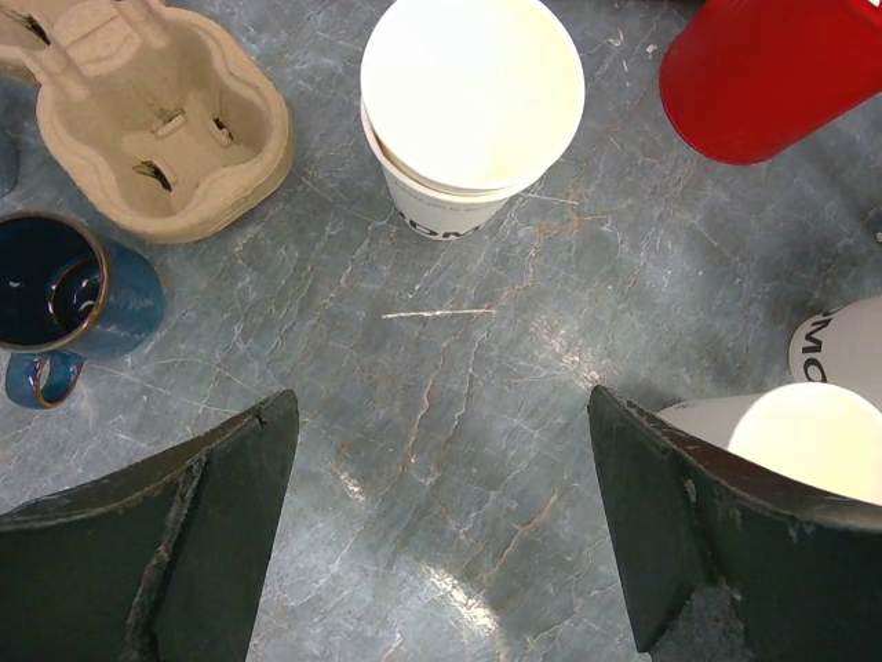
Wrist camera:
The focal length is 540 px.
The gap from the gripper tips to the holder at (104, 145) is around 25.1 cm.
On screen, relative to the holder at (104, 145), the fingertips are lower.
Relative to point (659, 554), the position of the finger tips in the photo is higher.
